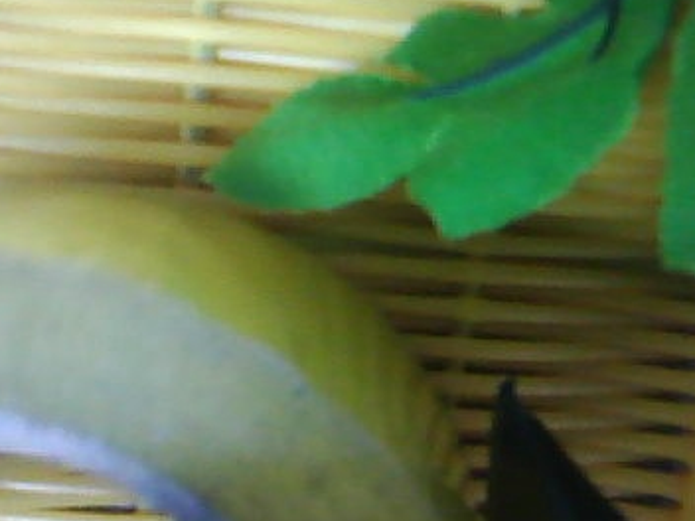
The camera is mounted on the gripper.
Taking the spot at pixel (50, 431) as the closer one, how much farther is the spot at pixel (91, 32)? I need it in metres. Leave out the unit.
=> 0.051
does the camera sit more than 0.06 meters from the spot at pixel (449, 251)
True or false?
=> true
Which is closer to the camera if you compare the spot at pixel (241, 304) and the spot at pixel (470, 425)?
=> spot at pixel (241, 304)
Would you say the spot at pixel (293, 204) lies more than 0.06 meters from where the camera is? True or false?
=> true
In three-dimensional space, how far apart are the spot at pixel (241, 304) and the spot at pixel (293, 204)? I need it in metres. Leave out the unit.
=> 0.033
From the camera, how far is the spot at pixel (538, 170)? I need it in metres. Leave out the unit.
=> 0.108
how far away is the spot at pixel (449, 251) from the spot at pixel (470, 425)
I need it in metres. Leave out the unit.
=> 0.025
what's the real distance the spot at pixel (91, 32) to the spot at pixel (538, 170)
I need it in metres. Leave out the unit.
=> 0.062
